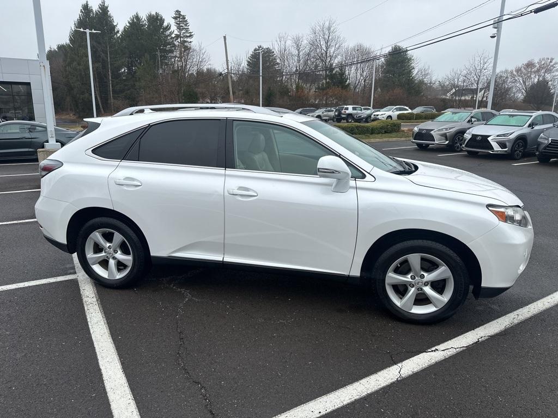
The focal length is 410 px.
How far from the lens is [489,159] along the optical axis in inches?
587

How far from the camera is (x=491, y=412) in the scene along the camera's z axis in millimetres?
2475

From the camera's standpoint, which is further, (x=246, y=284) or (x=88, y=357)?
(x=246, y=284)

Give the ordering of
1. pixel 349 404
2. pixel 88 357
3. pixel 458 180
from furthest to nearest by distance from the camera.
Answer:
pixel 458 180, pixel 88 357, pixel 349 404

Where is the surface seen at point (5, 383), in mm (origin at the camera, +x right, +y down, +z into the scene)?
(-1817, 1165, 2697)

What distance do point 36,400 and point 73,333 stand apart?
81 centimetres

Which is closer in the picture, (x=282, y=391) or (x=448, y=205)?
(x=282, y=391)

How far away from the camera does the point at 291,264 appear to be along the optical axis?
354 cm

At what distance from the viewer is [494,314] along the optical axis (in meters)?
3.69

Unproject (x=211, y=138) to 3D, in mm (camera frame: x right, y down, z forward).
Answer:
(-624, -655, 3764)

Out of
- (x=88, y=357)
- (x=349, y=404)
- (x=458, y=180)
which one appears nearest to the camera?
(x=349, y=404)

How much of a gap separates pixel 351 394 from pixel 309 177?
1702 mm

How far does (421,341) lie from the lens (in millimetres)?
3248

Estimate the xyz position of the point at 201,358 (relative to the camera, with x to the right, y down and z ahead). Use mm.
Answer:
(-572, 1106, 2988)

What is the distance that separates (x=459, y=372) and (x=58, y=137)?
47.2 feet

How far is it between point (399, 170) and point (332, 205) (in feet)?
2.95

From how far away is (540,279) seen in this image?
4445 millimetres

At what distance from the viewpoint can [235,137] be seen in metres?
3.73

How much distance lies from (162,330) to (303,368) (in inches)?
48.8

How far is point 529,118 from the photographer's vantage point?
49.0 ft

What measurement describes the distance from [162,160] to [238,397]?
7.28 feet

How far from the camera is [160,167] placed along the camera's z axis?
12.4 feet
